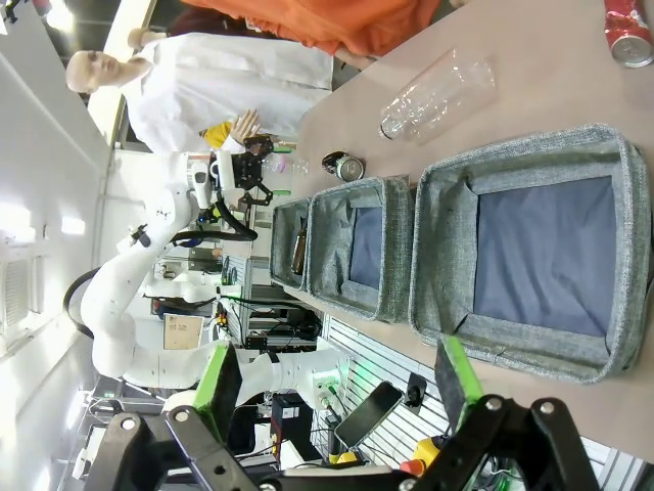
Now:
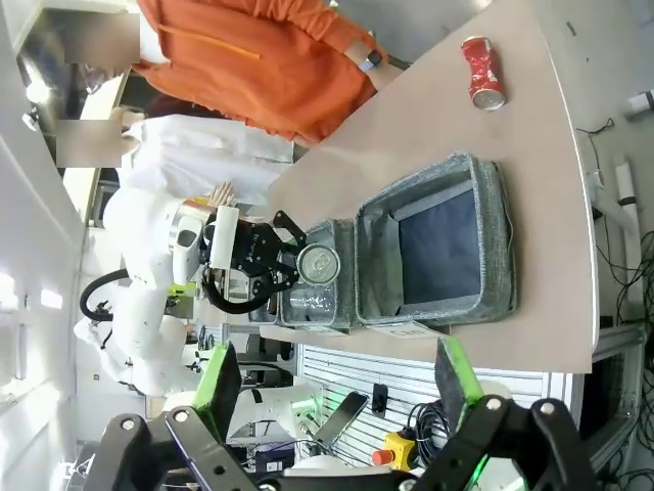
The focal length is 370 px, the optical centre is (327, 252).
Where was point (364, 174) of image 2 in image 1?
[427, 118]
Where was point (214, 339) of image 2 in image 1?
[237, 272]
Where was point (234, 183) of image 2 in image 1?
[260, 111]
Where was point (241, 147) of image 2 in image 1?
[270, 69]
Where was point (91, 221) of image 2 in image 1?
[117, 143]
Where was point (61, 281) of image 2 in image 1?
[84, 207]
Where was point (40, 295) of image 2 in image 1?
[60, 223]
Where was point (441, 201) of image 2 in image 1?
[549, 182]
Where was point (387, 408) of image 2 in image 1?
[423, 405]
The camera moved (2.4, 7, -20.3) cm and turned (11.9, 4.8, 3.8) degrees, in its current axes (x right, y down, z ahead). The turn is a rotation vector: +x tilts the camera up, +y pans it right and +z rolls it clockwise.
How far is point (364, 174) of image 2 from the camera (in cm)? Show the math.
In image 1: (427, 118)
Lens distortion: too large to triangulate
Estimated depth ≈ 84.5 cm
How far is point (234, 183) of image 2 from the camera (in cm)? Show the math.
In image 1: (260, 111)
Lens distortion: too large to triangulate
Estimated depth ≈ 143.4 cm
